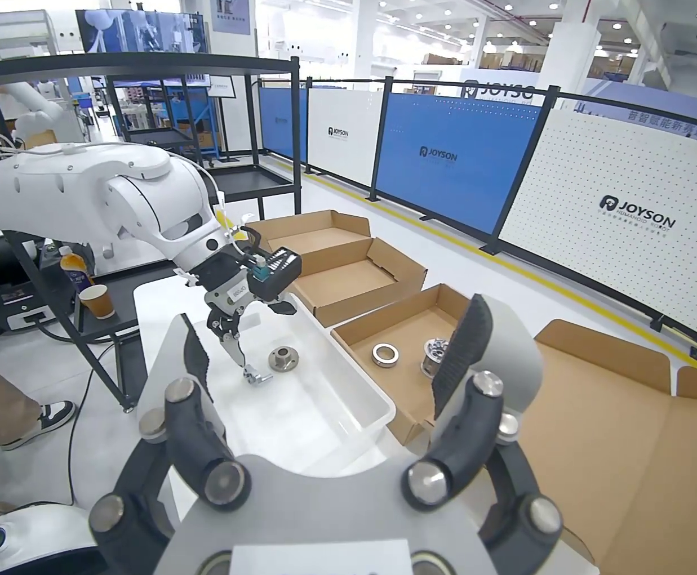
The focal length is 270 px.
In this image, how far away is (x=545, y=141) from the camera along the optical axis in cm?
151.2

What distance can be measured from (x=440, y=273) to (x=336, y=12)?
4.37 metres

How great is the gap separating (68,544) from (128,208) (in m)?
0.65

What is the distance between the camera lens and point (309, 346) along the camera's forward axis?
1.671 ft

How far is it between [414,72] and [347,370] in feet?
18.29

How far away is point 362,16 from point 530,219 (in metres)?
3.44

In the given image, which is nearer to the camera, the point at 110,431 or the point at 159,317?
the point at 159,317

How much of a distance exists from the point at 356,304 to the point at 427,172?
1939mm

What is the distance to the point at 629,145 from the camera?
1221mm

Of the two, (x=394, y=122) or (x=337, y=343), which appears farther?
(x=394, y=122)

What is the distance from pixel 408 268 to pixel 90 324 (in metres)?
0.93

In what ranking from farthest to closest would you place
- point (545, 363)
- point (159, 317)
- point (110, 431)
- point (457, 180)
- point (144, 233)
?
point (457, 180)
point (110, 431)
point (159, 317)
point (545, 363)
point (144, 233)

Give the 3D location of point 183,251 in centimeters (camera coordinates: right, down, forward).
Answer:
(-20.2, -4.2, 32.2)

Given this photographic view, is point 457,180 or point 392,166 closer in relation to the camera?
point 457,180

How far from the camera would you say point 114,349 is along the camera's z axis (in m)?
0.99

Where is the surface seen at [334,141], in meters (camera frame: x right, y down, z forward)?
(-0.152, -1.526, 2.806)

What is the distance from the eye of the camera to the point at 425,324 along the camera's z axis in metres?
0.58

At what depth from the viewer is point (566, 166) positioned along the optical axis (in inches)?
58.44

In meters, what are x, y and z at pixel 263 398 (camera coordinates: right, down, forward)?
(-0.135, 0.177, 0.425)

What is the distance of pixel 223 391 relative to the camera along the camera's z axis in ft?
1.41

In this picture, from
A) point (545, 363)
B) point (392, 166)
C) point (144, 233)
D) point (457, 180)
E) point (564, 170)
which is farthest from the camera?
point (392, 166)

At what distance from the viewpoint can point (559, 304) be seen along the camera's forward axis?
1.51 meters

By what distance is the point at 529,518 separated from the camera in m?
0.07
